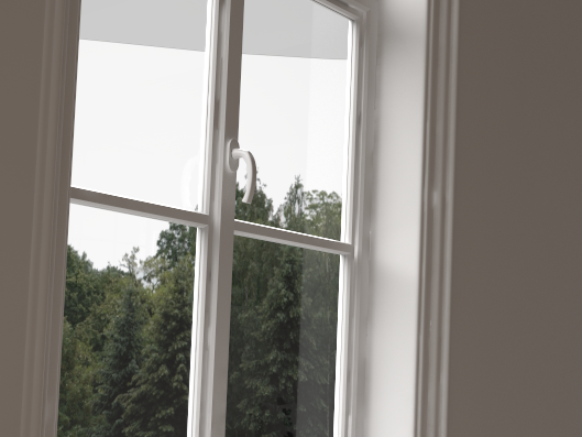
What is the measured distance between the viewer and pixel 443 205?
2392mm

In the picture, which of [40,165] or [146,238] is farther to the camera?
[146,238]

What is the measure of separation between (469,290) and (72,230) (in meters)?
1.11

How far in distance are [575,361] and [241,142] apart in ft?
4.55

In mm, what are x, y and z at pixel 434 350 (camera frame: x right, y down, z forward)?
(338, 314, 2334)

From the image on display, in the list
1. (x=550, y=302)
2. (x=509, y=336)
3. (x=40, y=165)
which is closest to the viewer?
(x=40, y=165)

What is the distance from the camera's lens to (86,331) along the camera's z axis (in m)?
1.75

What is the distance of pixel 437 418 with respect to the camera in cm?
232

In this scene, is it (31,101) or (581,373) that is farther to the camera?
(581,373)

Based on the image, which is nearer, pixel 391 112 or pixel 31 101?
pixel 31 101

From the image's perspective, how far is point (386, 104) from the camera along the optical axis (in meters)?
2.47

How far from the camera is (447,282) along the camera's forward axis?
236 centimetres

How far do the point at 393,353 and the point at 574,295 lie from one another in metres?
0.86

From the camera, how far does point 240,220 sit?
2.09 meters

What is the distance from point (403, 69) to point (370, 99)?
106 millimetres

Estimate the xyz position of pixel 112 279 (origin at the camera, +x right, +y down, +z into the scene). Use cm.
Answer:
(-33, 11, 181)

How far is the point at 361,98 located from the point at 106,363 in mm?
1024

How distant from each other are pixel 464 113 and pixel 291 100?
476 mm

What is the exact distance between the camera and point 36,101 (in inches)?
56.9

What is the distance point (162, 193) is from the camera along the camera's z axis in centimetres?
193

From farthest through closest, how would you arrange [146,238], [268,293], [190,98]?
[268,293] > [190,98] > [146,238]

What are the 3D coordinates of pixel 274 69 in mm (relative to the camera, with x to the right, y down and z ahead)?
(-39, -333, 2237)

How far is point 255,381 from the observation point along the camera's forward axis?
2117 millimetres
